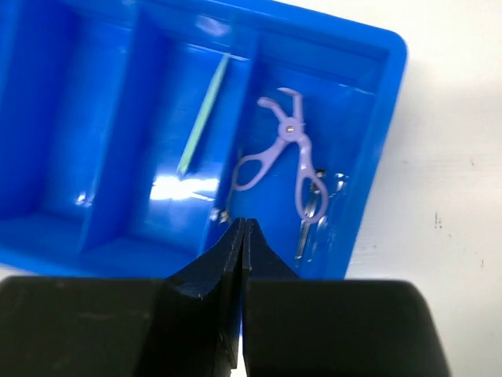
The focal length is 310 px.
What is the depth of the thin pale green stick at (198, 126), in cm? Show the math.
Real size ≈ 10.9 cm
Opposite edges: (180, 175), (227, 53)
Size in pixels = √((227 − 180)² + (175 − 53)²) = 131 px
Depth = focal length × real size / size in pixels = 310 × 10.9 / 131 = 25.8 cm
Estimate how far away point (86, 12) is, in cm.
25.7
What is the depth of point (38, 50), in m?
0.232
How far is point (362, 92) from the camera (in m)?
0.217
